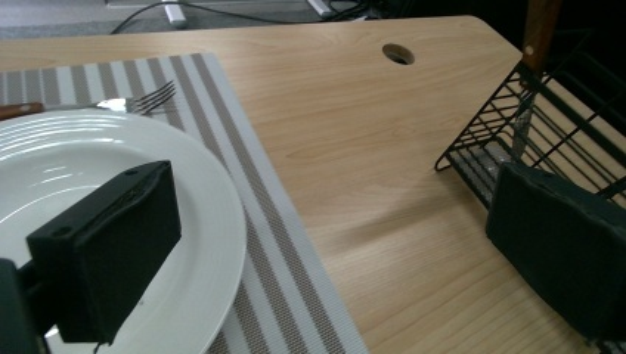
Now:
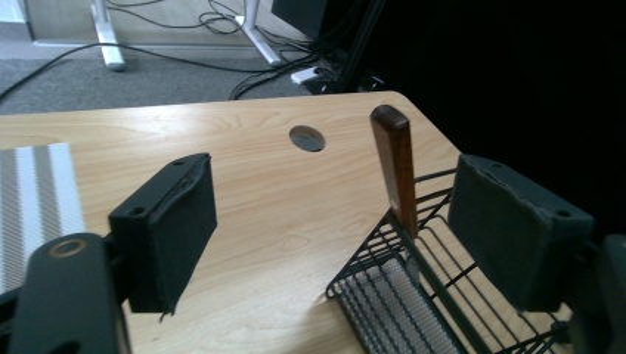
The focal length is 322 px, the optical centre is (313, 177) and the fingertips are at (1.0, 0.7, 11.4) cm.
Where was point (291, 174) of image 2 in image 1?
[390, 81]
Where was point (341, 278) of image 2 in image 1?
[451, 151]
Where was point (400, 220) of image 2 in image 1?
[532, 65]
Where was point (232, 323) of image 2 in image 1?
[365, 181]
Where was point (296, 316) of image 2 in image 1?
[414, 181]
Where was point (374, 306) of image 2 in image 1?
[480, 175]
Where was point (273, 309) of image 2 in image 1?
[396, 174]
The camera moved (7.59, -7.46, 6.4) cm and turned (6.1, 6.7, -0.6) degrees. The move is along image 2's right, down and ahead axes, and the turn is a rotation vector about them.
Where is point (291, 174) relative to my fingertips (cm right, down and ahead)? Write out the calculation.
Same point in image 1: (390, 81)
Lens distortion: small
Without the rotation = (390, 81) rotated by (-6.1, -6.7, 0.6) degrees = (350, 119)
Disparity in x = 350 - 291 = 59 px
Pixels from centre = 350 - 313 = 37 px
Depth = (focal length * move right - pixels from centre * move ahead) / disparity = (322 * 7.59 - 37 * 6.4) / 59 = (2443.98 - 236.8) / 59 = 2207.18 / 59 = 37.4 cm
Right of the camera = (x - centre x) * depth / focal length = (291 - 313) * 37.4 / 322 = -2.6 cm
Down from the camera = (y - centre y) * depth / focal length = (174 - 177) * 37.4 / 322 = -0.3 cm
Offset = (right, down, depth) - fingertips = (-2.6, -0.3, 37.4) - (1.0, 0.7, 11.4) = (-3.6, -1.0, 26.0) cm
Between the fingers? no
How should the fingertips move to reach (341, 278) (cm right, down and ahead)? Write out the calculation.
Same point in image 1: (451, 151)
Lens distortion: small
Without the rotation = (451, 151) rotated by (-6.1, -6.7, 0.6) degrees = (408, 187)
Disparity in y = 187 - 278 = -91 px
Pixels from centre = 187 - 177 = 10 px
Depth = (focal length * move down - pixels from centre * move ahead) / disparity = (322 * (-7.46) - 10 * 6.4) / (-91) = (-2402.12 - 64) / (-91) = -2466.12 / (-91) = 27.1 cm
Right of the camera = (x - centre x) * depth / focal length = (341 - 313) * 27.1 / 322 = 2.4 cm
Down from the camera = (y - centre y) * depth / focal length = (278 - 177) * 27.1 / 322 = 8.5 cm
Offset = (right, down, depth) - fingertips = (2.4, 8.5, 27.1) - (1.0, 0.7, 11.4) = (1.4, 7.8, 15.7) cm
Between the fingers? no
